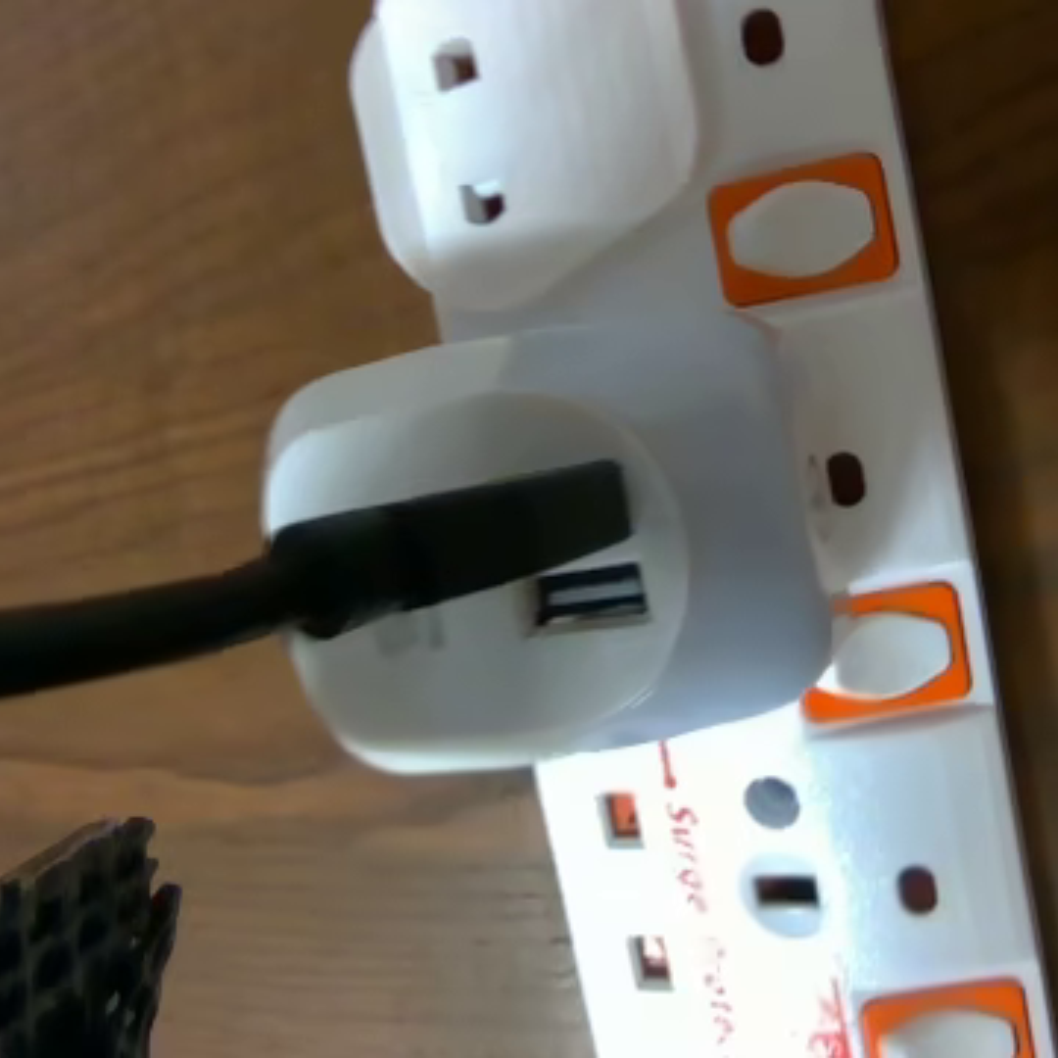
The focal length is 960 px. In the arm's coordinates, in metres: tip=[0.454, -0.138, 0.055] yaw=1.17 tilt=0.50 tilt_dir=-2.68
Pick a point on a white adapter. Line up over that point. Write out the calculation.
White adapter: pixel (621, 650)
Going straight down, the gripper lands at: (697, 752)
Error right in the image ≈ 0.001 m
Error up in the image ≈ 0.022 m
Image right, in the arm's axes = (cos(yaw), sin(yaw)) = (cos(1.17), sin(1.17)) = (0.390, 0.921)
Image up, in the arm's axes = (-sin(yaw), cos(yaw)) = (-0.921, 0.390)
Move = error right × image right + error up × image up = 0.001 × (0.390, 0.921) + 0.022 × (-0.921, 0.390) = (-0.020, 0.010) m
New position = tip + move = (0.454, -0.138) + (-0.020, 0.010) = (0.434, -0.128) m
Distance to move = √((-0.020)² + 0.010²) = 0.022 m
Lined up already (within 0.02 m)? 0.022 ≥ 0.02, so no
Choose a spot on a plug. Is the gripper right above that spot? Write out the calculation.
Plug: pixel (524, 98)
Going straight down, the gripper lands at: (697, 752)
Error right in the image ≈ -0.022 m
Error up in the image ≈ 0.086 m
Image right, in the arm's axes = (cos(yaw), sin(yaw)) = (cos(1.17), sin(1.17)) = (0.390, 0.921)
Image up, in the arm's axes = (-sin(yaw), cos(yaw)) = (-0.921, 0.390)
Move = error right × image right + error up × image up = -0.022 × (0.390, 0.921) + 0.086 × (-0.921, 0.390) = (-0.088, 0.013) m
New position = tip + move = (0.454, -0.138) + (-0.088, 0.013) = (0.366, -0.125) m
Distance to move = √((-0.088)² + 0.013²) = 0.089 m
Lined up (within 0.02 m)? 0.089 ≥ 0.02, so no
